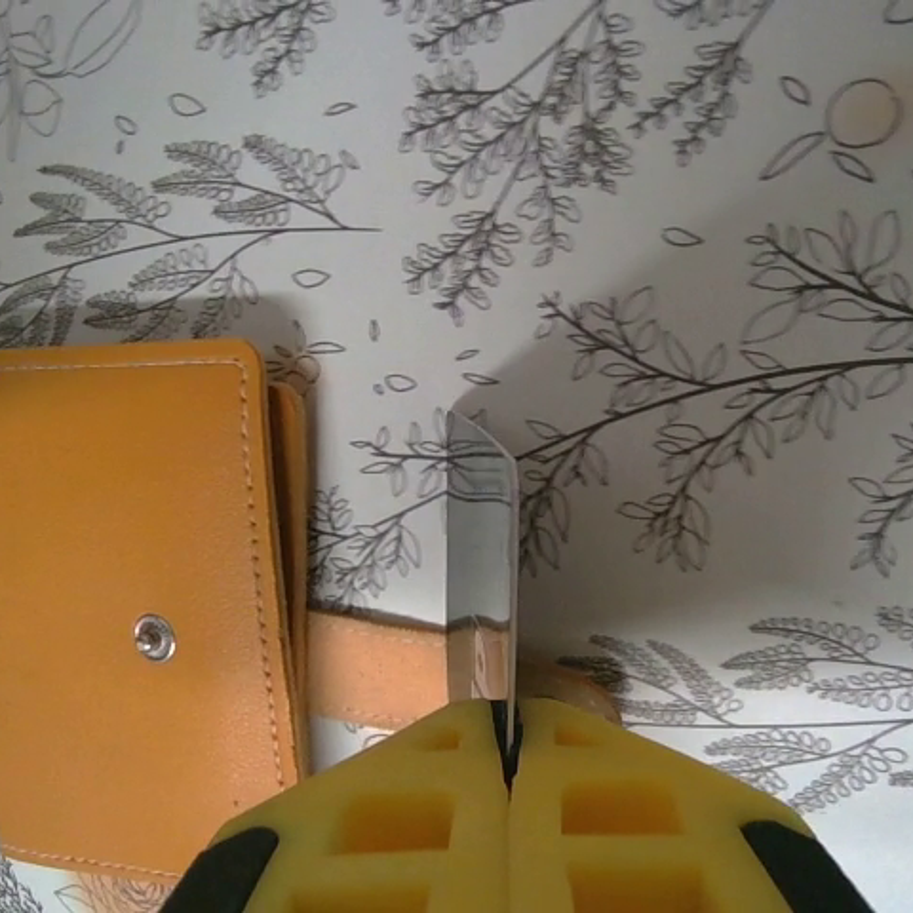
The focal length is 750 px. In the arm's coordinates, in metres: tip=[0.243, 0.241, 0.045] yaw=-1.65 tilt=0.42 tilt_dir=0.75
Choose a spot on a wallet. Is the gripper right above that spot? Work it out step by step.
Wallet: at (126, 484)
Going straight down, the gripper lands at: (567, 635)
Offset right in the image ~ -0.074 m
Offset up in the image ~ 0.026 m
Image right, in the arm's axes = (cos(yaw), sin(yaw)) = (cos(-1.65), sin(-1.65)) = (-0.079, -0.997)
Image up, in the arm's axes = (-sin(yaw), cos(yaw)) = (0.997, -0.079)
Move = offset right * image right + offset up * image up = -0.074 * (-0.079, -0.997) + 0.026 * (0.997, -0.079) = (0.032, 0.072) m
Goal = tip + move = (0.243, 0.241) + (0.032, 0.072) = (0.275, 0.313) m
Distance to move = sqrt(0.032**2 + 0.072**2) = 0.079 m
Lined up (within 0.02 m)? 0.079 >= 0.02, so no
